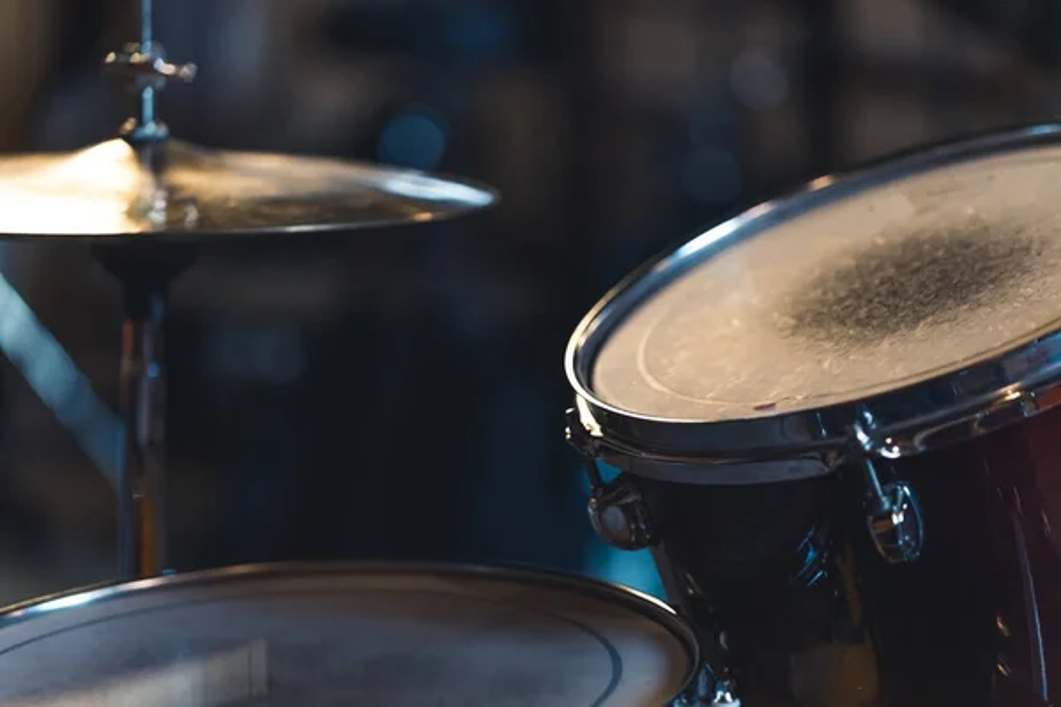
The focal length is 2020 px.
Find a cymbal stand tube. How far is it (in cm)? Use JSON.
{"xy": [144, 402], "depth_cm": 102.6}
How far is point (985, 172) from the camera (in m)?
0.906
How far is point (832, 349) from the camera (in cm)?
83.5
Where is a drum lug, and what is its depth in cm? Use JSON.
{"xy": [610, 497], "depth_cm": 83.9}
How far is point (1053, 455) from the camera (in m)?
0.773
